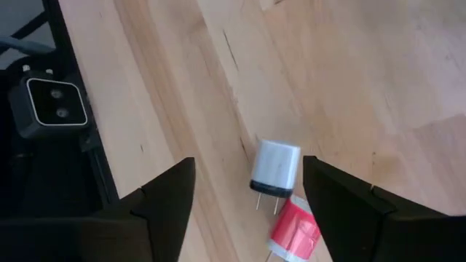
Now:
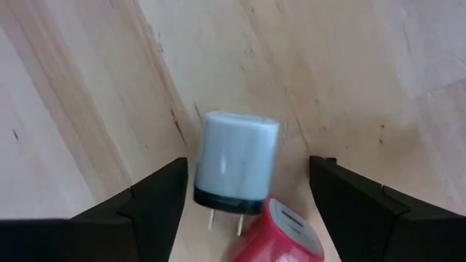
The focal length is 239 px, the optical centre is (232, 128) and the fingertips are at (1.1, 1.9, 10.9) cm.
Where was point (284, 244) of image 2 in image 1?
[303, 216]
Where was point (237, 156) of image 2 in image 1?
[276, 163]
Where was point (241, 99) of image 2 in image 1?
[282, 132]
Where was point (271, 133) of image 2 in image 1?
[296, 151]
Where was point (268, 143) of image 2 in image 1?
[294, 156]
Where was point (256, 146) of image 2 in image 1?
[287, 157]
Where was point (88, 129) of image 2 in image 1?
[188, 148]
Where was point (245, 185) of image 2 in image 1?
[279, 179]
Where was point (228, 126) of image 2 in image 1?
[271, 145]
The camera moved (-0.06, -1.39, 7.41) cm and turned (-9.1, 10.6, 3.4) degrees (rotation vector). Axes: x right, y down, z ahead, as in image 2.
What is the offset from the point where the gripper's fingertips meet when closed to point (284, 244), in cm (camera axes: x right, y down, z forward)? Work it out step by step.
Match in image 1: (303, 216)
Lens distortion: small
With the camera's turn undone = (303, 216) rotated by (9.1, -10.6, -3.4) degrees = (258, 170)
Shift in y = 170 - 244 = -74 px
Pixels from centre = 170 - 128 = 42 px
Depth = (focal length * move down - pixels from centre * move ahead) / shift = (239 * (-1.39) - 42 * 7.41) / (-74) = (-332.21 - 311.22) / (-74) = -643.43 / (-74) = 8.7 cm
Right of the camera = (x - centre x) * depth / focal length = (284 - 232) * 8.7 / 239 = 1.9 cm
Down from the camera = (y - centre y) * depth / focal length = (244 - 128) * 8.7 / 239 = 4.2 cm
Offset = (right, down, depth) - fingertips = (1.9, 4.2, 8.7) - (1.1, 1.9, 10.9) = (0.8, 2.3, -2.2) cm
If I closed now, would that point be between the fingertips? maybe
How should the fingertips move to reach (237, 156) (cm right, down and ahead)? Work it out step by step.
Match in image 1: (276, 163)
Lens distortion: small
With the camera's turn undone = (276, 163) rotated by (9.1, -10.6, -3.4) degrees = (232, 123)
Shift in y = 123 - 156 = -33 px
Pixels from centre = 123 - 128 = -5 px
Depth = (focal length * move down - pixels from centre * move ahead) / shift = (239 * (-1.39) - (-5) * 7.41) / (-33) = (-332.21 - (-37.05)) / (-33) = -295.16 / (-33) = 8.9 cm
Right of the camera = (x - centre x) * depth / focal length = (237 - 232) * 8.9 / 239 = 0.2 cm
Down from the camera = (y - centre y) * depth / focal length = (156 - 128) * 8.9 / 239 = 1.0 cm
Offset = (right, down, depth) - fingertips = (0.2, 1.0, 8.9) - (1.1, 1.9, 10.9) = (-0.9, -0.9, -2.0) cm
If I closed now, would that point be between the fingertips? maybe
